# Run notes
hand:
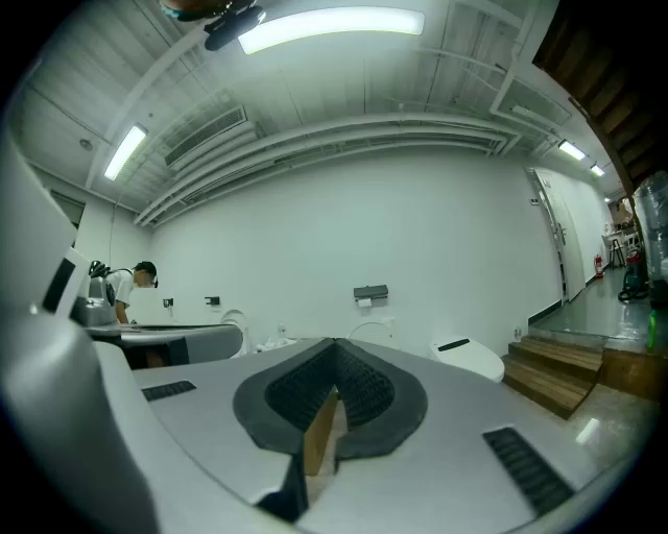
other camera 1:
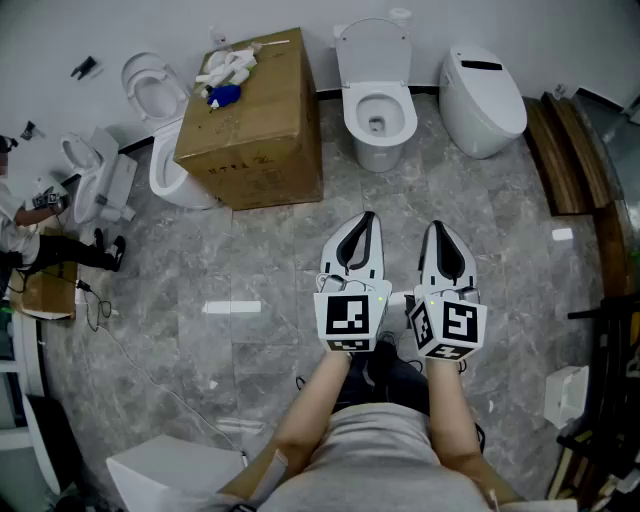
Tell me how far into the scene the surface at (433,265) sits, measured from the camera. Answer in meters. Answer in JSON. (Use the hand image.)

{"value_m": 1.31}

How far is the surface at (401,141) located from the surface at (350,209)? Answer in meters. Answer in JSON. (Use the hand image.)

{"value_m": 0.99}

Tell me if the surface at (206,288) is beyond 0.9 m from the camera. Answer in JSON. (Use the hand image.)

{"value": true}

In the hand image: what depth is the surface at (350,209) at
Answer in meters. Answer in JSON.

{"value_m": 1.51}

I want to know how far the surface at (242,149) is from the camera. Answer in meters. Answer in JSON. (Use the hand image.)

{"value_m": 1.31}

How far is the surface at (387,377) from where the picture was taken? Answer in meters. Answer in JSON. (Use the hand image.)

{"value_m": 0.06}

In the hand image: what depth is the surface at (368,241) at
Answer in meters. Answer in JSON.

{"value_m": 1.43}

